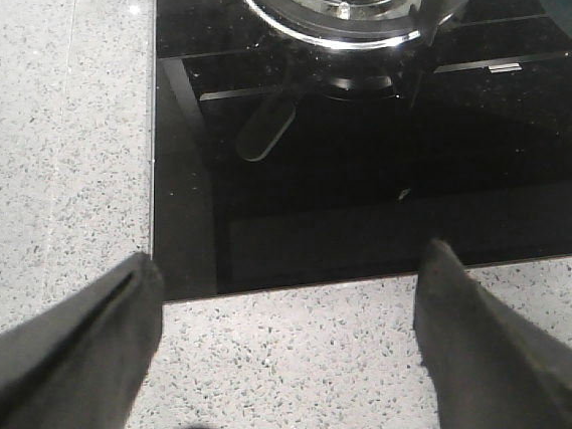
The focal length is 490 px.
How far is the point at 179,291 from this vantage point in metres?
0.274

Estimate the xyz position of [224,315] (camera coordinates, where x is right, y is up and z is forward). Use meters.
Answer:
(-0.033, -0.054, 0.270)

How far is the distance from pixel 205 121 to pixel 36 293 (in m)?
0.138

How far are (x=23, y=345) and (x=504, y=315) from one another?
0.076 m

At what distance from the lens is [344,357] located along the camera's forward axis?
10.17 inches

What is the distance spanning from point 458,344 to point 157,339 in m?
0.065

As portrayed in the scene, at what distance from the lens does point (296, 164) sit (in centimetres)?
29.8

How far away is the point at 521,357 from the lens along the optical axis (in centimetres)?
7.7

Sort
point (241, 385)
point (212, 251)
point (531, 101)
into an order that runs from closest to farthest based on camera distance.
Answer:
point (241, 385)
point (212, 251)
point (531, 101)

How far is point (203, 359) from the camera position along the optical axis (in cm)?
26.2

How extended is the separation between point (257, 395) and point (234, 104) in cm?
17.4

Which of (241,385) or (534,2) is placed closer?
(241,385)

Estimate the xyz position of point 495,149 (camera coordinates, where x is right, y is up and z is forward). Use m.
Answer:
(0.127, 0.040, 0.294)

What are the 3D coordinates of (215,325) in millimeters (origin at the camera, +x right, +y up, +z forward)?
(-37, -58, 268)

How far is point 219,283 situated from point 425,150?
14.5cm

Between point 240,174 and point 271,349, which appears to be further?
point 240,174

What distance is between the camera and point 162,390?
0.258m

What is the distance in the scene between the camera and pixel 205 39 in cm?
34.1

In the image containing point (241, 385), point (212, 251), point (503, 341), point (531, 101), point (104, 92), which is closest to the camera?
point (503, 341)

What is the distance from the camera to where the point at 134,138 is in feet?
1.039

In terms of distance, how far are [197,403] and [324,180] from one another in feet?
0.451

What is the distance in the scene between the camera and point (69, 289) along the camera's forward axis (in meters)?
0.280

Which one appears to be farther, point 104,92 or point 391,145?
point 104,92
